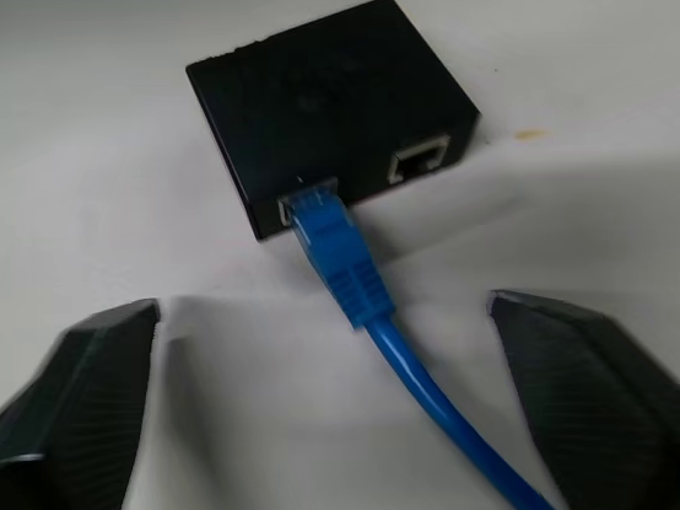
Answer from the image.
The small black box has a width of 5 centimeters.
